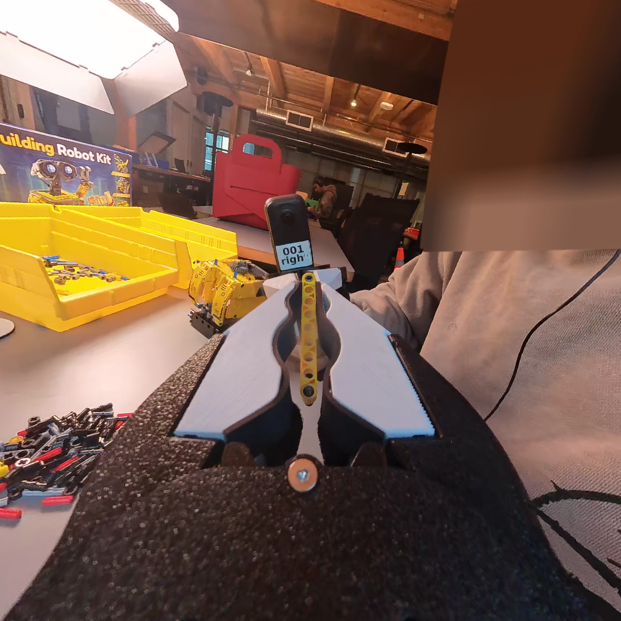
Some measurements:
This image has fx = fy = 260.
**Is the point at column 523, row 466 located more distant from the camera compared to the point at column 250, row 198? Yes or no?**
no

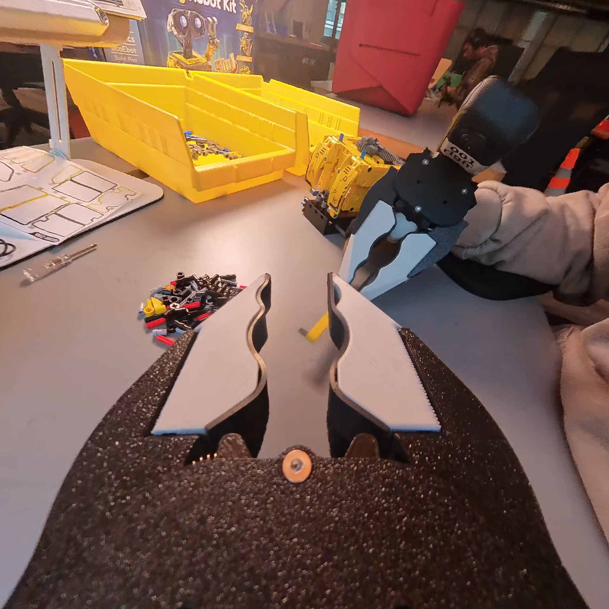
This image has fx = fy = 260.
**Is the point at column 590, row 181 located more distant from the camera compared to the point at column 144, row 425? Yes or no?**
yes

